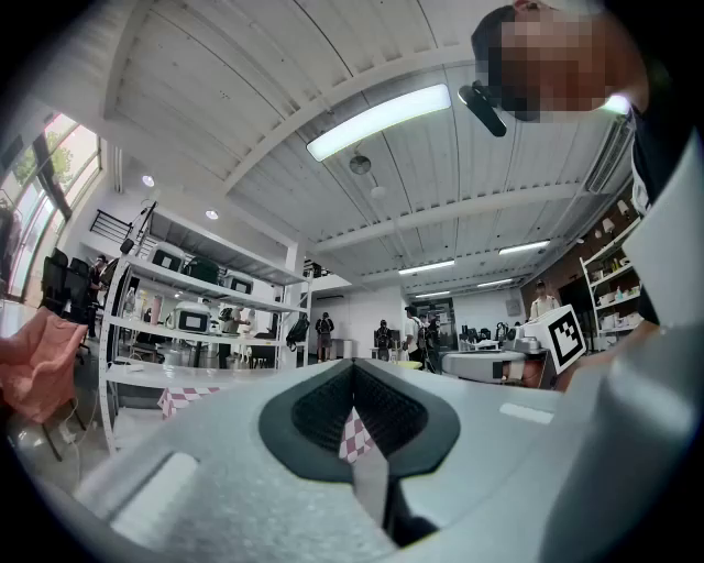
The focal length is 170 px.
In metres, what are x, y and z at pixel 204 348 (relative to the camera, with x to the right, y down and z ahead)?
(-5.165, 2.339, 4.367)

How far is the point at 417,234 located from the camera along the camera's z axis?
3.116m

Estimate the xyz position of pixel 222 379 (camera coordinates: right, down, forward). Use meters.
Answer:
(-1.225, 0.934, 1.182)

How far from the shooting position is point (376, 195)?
1.831m

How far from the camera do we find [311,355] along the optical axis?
249.87 inches

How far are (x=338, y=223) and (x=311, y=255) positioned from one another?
3.439 ft

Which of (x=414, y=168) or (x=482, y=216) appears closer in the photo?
(x=414, y=168)

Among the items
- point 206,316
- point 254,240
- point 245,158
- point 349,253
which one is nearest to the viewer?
point 206,316

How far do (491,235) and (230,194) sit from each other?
4.800 metres

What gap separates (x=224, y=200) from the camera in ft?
5.897

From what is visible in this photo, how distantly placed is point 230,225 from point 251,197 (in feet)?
14.789

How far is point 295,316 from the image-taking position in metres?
2.547

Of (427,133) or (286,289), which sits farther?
(286,289)

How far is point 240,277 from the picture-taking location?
1.569m

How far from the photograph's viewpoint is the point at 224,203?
1.840 meters

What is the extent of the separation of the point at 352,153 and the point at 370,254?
2.451 metres

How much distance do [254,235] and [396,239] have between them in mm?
5102

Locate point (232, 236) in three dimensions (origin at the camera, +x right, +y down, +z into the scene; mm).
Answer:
(-4449, -1612, 5239)

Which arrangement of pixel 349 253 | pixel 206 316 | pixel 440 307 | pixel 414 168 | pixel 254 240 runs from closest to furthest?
1. pixel 206 316
2. pixel 414 168
3. pixel 349 253
4. pixel 254 240
5. pixel 440 307

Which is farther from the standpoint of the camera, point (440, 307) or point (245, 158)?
point (440, 307)

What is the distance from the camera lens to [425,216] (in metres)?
2.422

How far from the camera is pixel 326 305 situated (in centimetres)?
674.5

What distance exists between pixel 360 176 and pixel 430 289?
5.385m
